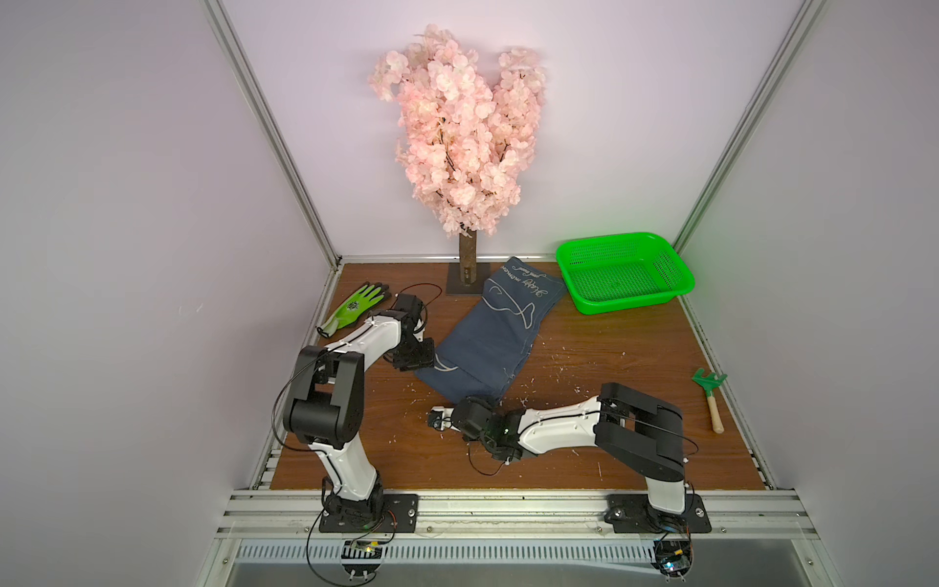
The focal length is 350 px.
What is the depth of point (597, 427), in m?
0.49
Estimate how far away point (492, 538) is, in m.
0.73
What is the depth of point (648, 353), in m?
0.99
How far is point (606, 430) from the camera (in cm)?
47.6
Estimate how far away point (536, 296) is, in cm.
112.7
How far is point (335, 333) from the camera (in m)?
1.04
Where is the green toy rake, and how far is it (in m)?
(704, 379), 0.940 m
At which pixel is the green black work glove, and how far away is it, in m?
(364, 298), 1.115 m
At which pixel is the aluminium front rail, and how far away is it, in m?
(570, 516), 0.760 m
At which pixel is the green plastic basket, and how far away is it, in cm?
(620, 272), 119.0 cm
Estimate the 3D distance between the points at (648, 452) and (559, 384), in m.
0.47
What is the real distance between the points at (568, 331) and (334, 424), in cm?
72.2
